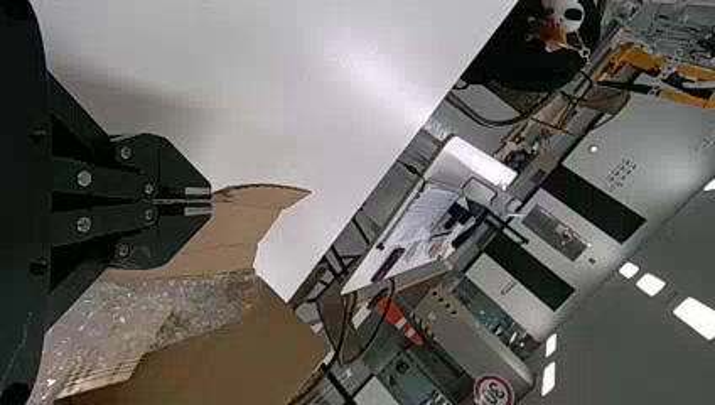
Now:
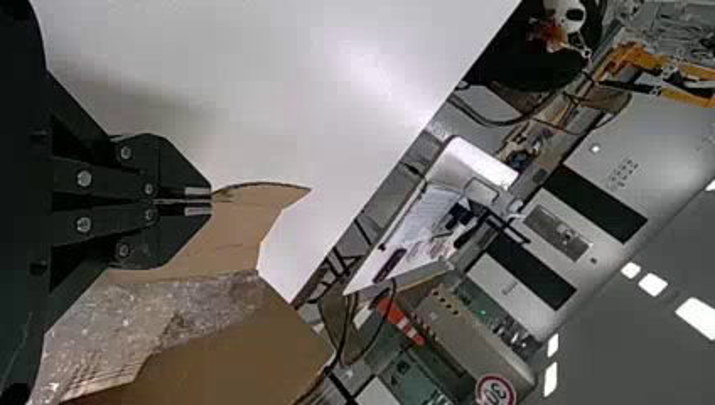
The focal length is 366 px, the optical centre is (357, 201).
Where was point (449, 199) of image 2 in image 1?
[448, 199]
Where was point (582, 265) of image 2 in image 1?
[580, 265]
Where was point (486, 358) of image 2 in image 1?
[485, 358]
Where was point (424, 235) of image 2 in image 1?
[422, 234]
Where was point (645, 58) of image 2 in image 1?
[643, 58]
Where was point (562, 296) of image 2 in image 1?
[560, 296]
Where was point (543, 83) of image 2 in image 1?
[542, 83]
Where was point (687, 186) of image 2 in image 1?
[686, 186]
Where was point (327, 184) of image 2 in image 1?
[326, 184]
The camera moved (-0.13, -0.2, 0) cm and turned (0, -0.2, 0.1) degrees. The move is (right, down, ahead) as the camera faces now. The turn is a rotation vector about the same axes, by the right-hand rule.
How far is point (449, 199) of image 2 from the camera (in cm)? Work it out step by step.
In image 1: (448, 199)
Lens distortion: small
Without the rotation = (448, 199) rotated by (0, 0.2, -0.1) degrees = (449, 199)
Disparity in x = 449 - 449 = 0 px, too small to triangulate
Depth by eye ≈ 126.9 cm
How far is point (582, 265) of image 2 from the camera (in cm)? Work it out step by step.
In image 1: (580, 265)
Lens distortion: small
Without the rotation = (580, 265) rotated by (0, 0.2, -0.1) degrees = (582, 265)
Disparity in x = 582 - 582 = 0 px, too small to triangulate
Depth by eye ≈ 823.0 cm
